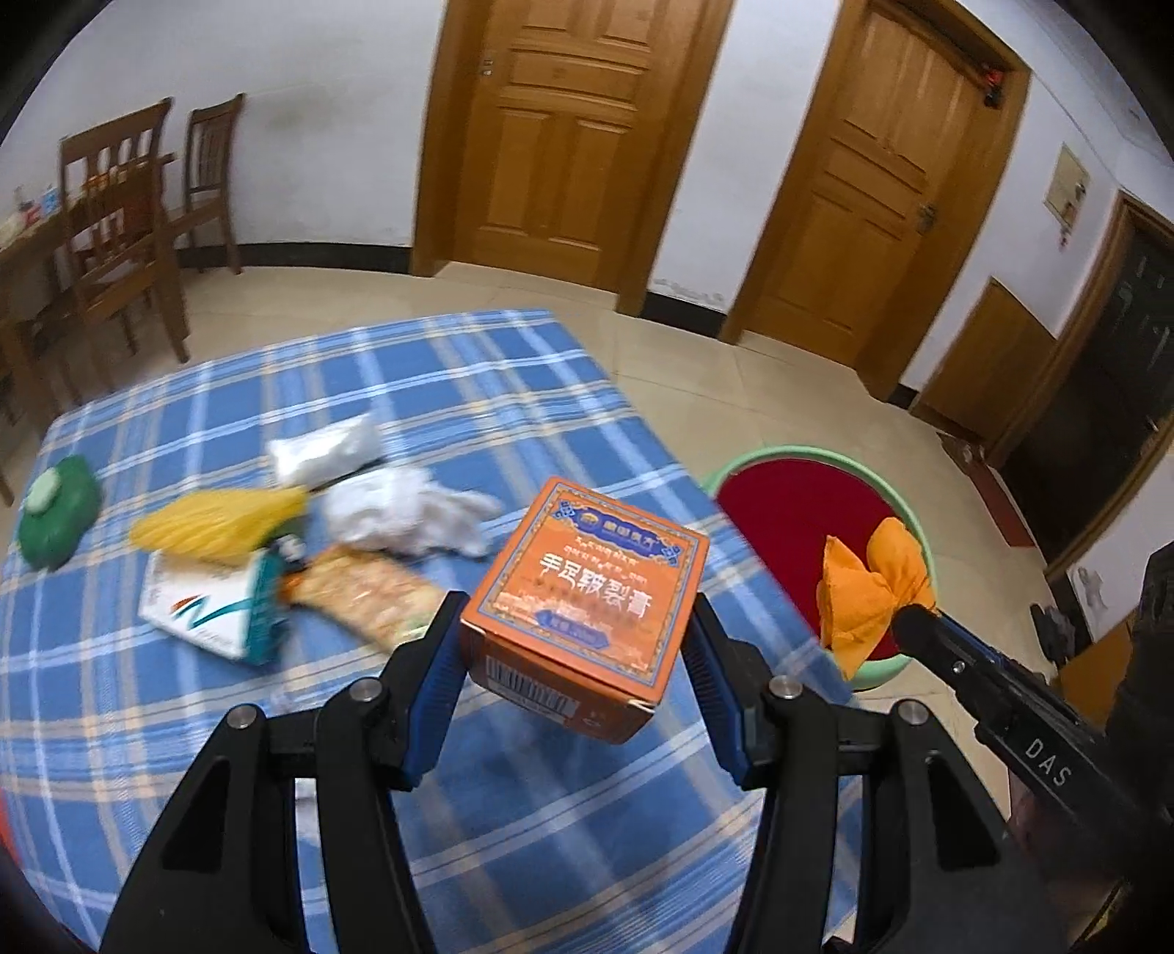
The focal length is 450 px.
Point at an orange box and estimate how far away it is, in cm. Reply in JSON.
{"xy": [577, 617], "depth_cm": 8.8}
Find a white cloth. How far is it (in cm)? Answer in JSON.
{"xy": [389, 508], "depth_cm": 19.8}
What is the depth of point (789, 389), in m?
1.659
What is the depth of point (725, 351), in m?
1.725
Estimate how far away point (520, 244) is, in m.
1.751
